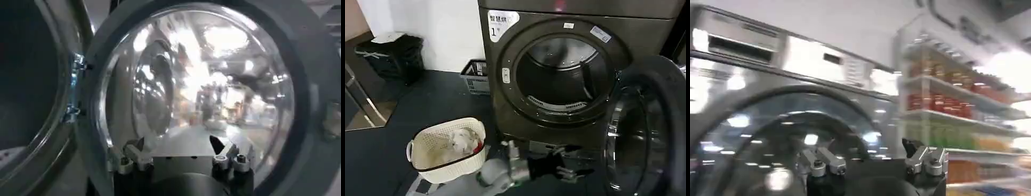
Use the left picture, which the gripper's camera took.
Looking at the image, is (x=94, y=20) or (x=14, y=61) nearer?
(x=14, y=61)

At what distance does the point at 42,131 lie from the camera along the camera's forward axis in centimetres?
37.6

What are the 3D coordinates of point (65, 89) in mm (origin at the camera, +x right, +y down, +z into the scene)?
(-238, -25, 393)

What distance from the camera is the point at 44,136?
37.3 cm

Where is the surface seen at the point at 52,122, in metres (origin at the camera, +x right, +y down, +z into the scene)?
(-0.259, 0.048, 0.382)

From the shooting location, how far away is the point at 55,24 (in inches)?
14.10

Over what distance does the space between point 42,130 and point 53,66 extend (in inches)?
5.50

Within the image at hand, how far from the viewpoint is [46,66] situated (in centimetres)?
37.0

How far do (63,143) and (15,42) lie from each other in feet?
0.72

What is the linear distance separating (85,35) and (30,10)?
103 mm

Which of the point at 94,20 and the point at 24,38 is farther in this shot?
the point at 94,20

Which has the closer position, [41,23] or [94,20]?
[41,23]

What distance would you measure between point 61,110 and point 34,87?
0.07m

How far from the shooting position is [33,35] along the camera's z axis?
1.122 feet

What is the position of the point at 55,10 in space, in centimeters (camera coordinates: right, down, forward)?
(-23.1, -18.1, 34.9)

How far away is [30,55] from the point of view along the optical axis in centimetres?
34.7

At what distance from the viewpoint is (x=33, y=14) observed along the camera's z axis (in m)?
0.33

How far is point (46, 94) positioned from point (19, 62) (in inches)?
3.01

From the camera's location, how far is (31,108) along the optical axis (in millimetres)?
362

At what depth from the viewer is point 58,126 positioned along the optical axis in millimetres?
383

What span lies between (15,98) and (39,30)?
5.64 inches
